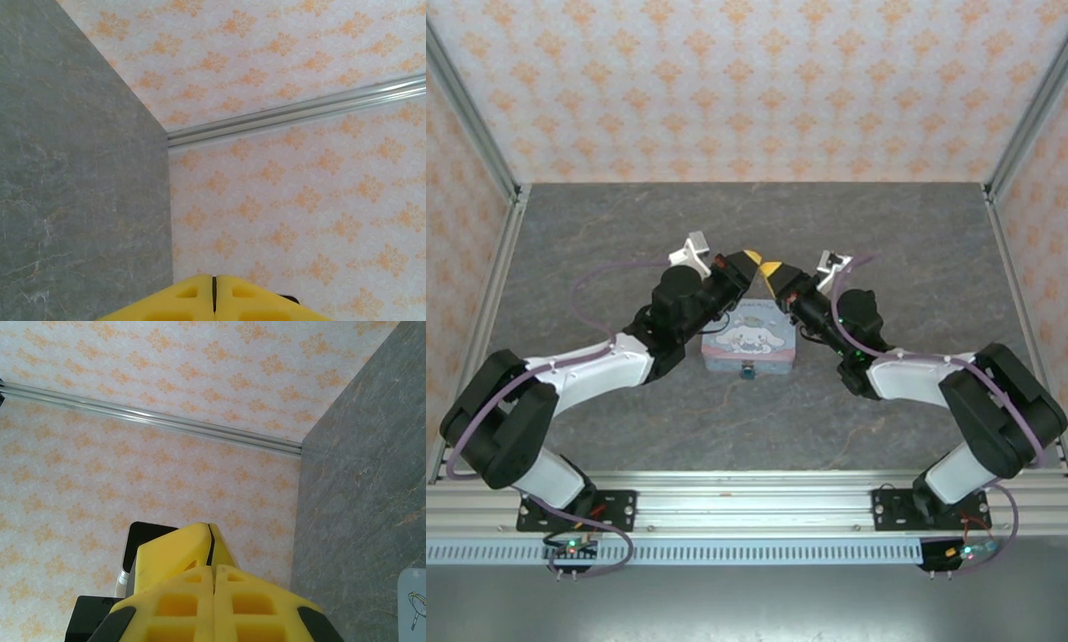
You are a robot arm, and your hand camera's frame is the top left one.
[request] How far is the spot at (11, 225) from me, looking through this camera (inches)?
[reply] The spot at (11, 225) sits 12.2 inches from the camera.
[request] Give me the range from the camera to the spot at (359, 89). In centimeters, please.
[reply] The range from the camera to the spot at (359, 89) is 73.7 centimeters.
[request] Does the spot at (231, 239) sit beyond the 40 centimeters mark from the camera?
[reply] yes
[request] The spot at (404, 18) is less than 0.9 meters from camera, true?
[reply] yes
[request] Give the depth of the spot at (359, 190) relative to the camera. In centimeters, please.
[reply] The z-distance from the camera to the spot at (359, 190) is 68.6 centimeters.
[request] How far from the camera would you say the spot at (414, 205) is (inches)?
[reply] Relative to the camera, the spot at (414, 205) sits at a depth of 25.4 inches.
